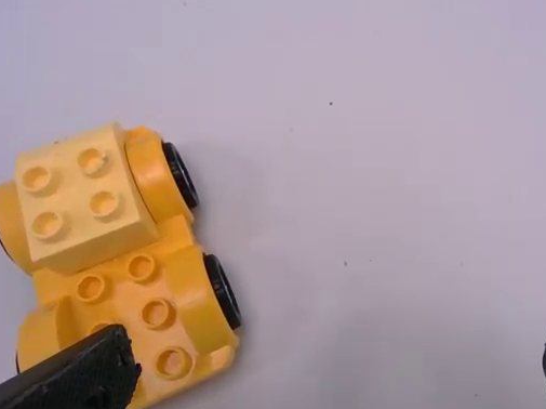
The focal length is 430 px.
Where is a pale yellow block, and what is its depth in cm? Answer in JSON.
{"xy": [87, 215], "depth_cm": 12.7}
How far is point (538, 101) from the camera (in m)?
0.203
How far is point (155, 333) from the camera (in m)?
0.132
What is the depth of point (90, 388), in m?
0.080
